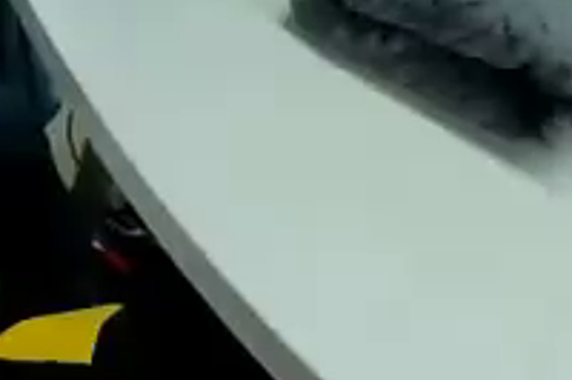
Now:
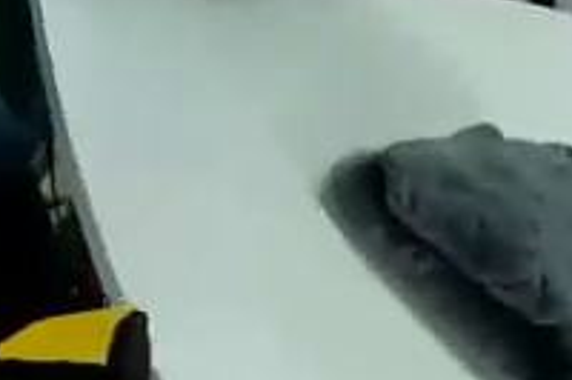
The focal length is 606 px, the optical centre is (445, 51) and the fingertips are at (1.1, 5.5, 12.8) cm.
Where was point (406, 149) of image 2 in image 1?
out of view
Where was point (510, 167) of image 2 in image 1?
out of view
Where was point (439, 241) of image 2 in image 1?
[397, 20]
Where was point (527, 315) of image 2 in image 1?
[496, 61]
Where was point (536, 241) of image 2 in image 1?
out of view
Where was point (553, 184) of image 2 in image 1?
out of view
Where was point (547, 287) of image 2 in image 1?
[510, 28]
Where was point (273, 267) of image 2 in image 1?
[244, 76]
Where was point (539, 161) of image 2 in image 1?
out of view
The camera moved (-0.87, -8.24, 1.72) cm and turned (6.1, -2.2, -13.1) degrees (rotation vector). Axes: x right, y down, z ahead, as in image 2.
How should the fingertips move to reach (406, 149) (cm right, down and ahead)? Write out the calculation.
Match in image 1: out of view, so can't triangulate
Depth ≈ 33.6 cm
Right of the camera = (x − centre x) × depth / focal length = (406 − 445) × 33.6 / 606 = -2.2 cm
Down from the camera = (y − centre y) × depth / focal length = (149 − 51) × 33.6 / 606 = 5.4 cm
Offset = (right, down, depth) − fingertips = (-2.2, 5.4, 33.6) − (1.1, 5.5, 12.8) = (-3.3, -0.1, 20.8) cm
If I closed now, would that point be between the fingertips? no
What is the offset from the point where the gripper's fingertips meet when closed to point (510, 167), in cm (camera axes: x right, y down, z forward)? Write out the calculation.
Match in image 1: out of view, so can't triangulate
Depth ≈ 35.2 cm
Right of the camera = (x − centre x) × depth / focal length = (510 − 445) × 35.2 / 606 = 3.8 cm
Down from the camera = (y − centre y) × depth / focal length = (167 − 51) × 35.2 / 606 = 6.7 cm
Offset = (right, down, depth) − fingertips = (3.8, 6.7, 35.2) − (1.1, 5.5, 12.8) = (2.7, 1.2, 22.4) cm
If I closed now, would that point be between the fingertips? no
